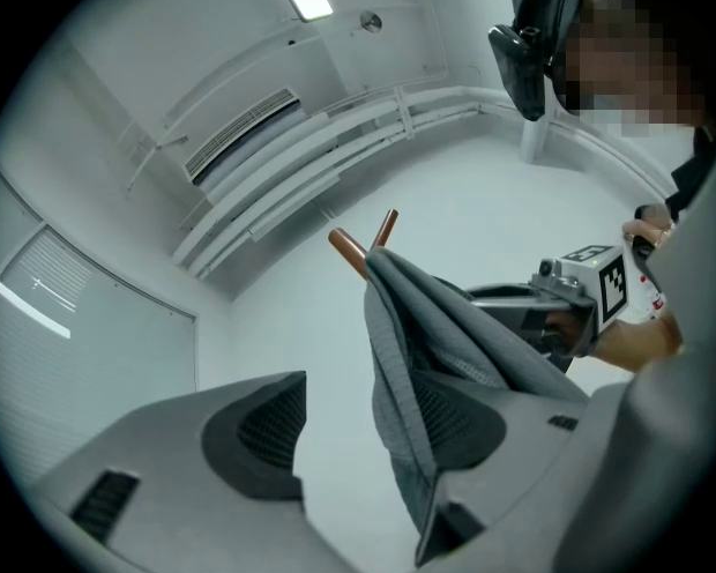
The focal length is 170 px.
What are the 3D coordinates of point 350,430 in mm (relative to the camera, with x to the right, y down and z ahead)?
(-32, 594, 596)

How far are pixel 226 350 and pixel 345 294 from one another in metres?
0.921

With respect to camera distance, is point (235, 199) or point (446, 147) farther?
point (446, 147)

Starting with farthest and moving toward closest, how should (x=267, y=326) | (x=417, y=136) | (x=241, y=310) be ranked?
(x=417, y=136), (x=241, y=310), (x=267, y=326)

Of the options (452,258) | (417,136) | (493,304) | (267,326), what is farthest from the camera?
(417,136)

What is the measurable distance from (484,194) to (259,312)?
66.11 inches

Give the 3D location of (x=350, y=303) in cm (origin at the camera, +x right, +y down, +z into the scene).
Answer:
(-3.8, 8.5, 88.1)

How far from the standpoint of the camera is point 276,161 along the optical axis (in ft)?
2.788

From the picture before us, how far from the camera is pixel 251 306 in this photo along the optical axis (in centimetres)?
114.2

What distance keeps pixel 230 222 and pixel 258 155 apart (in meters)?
0.461

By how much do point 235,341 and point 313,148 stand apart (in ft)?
4.523

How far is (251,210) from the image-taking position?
37.93 inches

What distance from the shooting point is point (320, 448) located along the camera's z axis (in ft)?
1.916

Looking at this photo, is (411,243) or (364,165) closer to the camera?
(411,243)

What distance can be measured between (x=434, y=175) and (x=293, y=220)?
1.188 meters

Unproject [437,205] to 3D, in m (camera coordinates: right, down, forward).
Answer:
(0.494, -0.512, 0.980)

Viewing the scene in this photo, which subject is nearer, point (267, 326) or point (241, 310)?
point (267, 326)

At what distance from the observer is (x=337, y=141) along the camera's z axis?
3.113 feet

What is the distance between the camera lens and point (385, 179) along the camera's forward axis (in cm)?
124.3

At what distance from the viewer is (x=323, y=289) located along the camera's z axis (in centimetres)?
98.0

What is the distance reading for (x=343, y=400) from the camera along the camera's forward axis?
2.185 ft

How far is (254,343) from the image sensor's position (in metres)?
0.979

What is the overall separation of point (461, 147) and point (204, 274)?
2.341m
